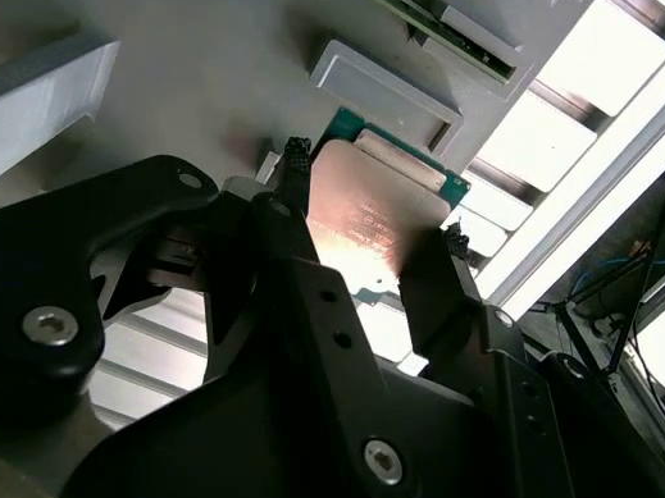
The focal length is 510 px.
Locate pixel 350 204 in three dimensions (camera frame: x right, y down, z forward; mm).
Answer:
(5, -13, 145)

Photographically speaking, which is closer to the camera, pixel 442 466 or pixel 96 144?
pixel 442 466

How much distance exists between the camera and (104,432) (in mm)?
66

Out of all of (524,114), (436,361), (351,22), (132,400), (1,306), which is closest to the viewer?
(1,306)

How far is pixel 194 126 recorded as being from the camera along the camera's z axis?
20.3 cm

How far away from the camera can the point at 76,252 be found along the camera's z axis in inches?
3.00

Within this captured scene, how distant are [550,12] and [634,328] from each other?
48.71 inches

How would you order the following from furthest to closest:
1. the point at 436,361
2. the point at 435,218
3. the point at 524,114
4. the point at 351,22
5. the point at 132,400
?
the point at 132,400 > the point at 524,114 > the point at 351,22 > the point at 435,218 > the point at 436,361

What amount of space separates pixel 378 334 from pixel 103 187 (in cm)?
19.9

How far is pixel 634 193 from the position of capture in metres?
0.225

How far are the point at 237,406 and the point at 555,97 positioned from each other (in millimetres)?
188

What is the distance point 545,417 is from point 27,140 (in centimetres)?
16.0

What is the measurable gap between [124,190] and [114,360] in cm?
22.0

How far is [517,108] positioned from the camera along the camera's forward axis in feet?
0.669

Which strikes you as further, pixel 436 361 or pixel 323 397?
pixel 436 361

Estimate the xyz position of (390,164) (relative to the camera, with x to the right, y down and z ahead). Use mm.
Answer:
(16, -23, 141)

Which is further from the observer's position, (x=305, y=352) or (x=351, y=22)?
(x=351, y=22)

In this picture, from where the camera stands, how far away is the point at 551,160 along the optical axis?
0.217m

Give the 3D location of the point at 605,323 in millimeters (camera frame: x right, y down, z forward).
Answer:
(717, 195, 1333)

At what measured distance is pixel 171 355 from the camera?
11.03 inches

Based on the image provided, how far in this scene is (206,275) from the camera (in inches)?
4.24

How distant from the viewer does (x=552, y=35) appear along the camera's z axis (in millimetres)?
183

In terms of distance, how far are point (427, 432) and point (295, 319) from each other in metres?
0.027
